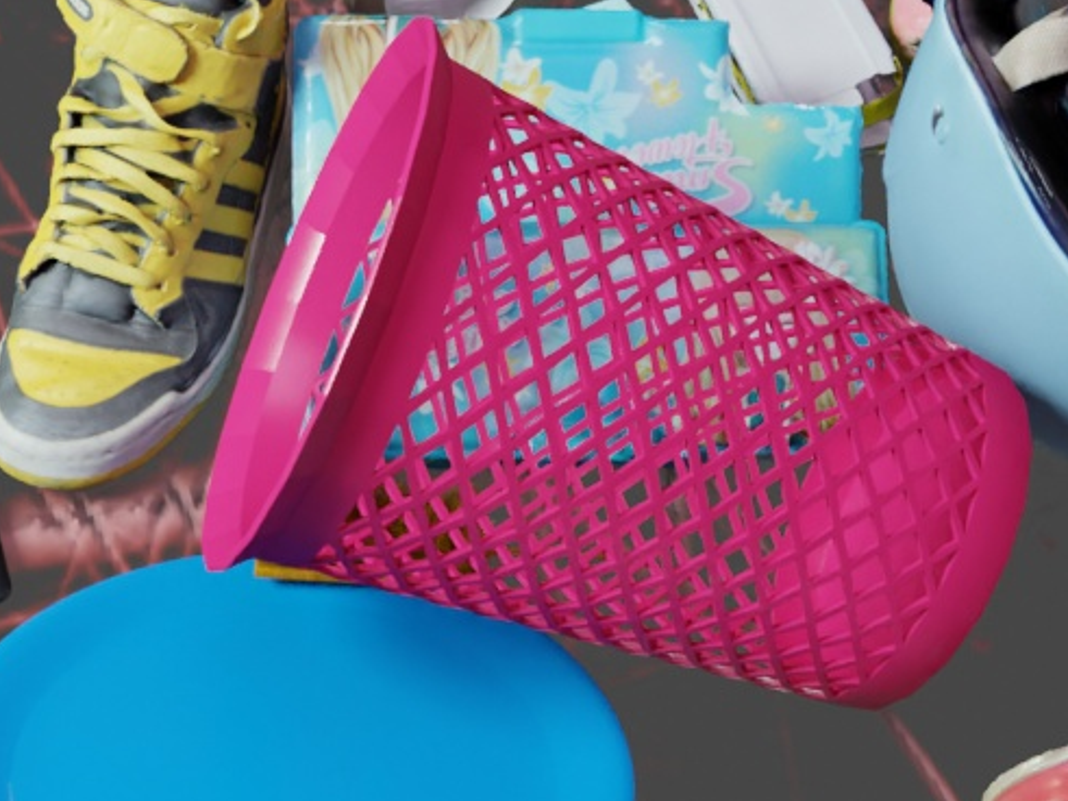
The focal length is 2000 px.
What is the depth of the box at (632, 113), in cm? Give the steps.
Edges: (291, 90), (860, 166)
True span ≈ 21.9 cm
Apparent span = √((860 - 291)² + (166 - 90)²) = 574 px
Depth = focal length · true span / apparent span = 2000 · 21.9 / 574 = 76.3 cm
